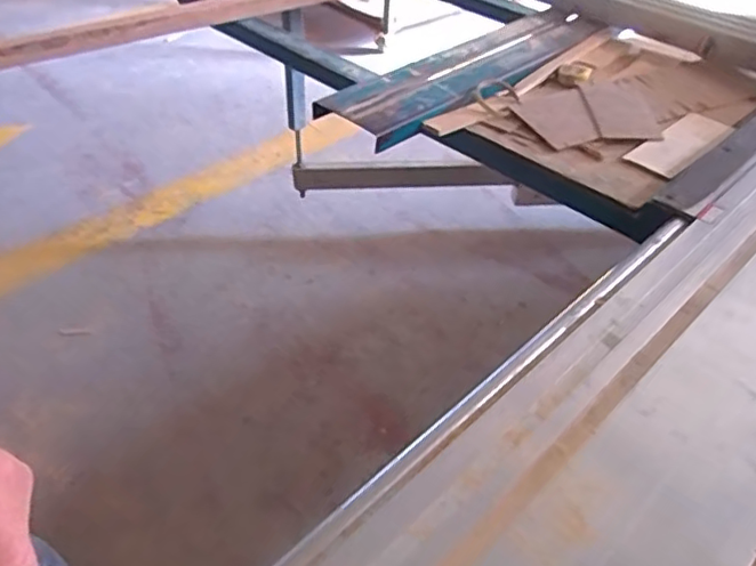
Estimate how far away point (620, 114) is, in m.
1.104
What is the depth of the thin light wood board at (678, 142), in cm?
105.3
